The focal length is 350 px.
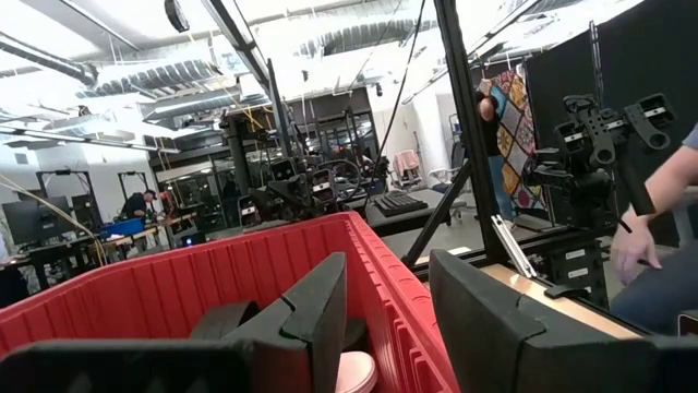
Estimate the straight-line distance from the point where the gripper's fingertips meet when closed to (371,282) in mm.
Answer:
171

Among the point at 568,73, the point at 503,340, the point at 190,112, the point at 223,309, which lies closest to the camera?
the point at 503,340

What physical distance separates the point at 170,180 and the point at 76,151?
1229 millimetres

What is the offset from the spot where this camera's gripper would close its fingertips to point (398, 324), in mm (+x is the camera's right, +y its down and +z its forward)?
(15, 47, 77)

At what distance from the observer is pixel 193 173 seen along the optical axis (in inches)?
217.59

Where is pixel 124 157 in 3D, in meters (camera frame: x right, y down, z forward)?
(-3.395, -0.629, 5.234)

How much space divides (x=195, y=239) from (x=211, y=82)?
227.2 centimetres

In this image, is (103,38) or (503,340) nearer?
(503,340)

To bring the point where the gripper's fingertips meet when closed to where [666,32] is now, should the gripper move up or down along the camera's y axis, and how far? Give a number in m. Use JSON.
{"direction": "up", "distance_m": 1.046}

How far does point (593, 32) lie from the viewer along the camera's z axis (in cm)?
257.8

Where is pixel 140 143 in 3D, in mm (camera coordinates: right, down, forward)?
(-3257, -865, 5388)

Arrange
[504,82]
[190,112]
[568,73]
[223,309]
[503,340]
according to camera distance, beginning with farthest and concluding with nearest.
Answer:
[190,112], [504,82], [568,73], [223,309], [503,340]

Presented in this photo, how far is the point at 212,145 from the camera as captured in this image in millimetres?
5591

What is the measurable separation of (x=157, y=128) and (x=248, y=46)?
308.1 cm

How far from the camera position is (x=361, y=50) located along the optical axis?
4.56 m

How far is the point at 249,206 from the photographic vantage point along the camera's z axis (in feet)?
2.09

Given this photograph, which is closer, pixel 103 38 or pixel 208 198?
pixel 103 38

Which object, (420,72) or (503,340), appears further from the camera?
(420,72)

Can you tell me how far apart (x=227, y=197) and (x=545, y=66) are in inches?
178.97

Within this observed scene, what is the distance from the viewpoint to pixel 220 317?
548 mm

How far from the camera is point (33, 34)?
10.576 feet

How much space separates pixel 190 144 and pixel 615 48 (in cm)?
541.4

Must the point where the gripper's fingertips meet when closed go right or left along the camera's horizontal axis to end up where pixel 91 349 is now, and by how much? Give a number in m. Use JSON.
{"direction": "left", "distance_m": 0.036}

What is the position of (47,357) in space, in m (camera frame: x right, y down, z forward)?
(-0.030, 0.016, 0.035)

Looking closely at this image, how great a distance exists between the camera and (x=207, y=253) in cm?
59.3

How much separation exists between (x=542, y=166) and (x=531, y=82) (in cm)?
285.4

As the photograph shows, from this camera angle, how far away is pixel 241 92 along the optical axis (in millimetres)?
4861
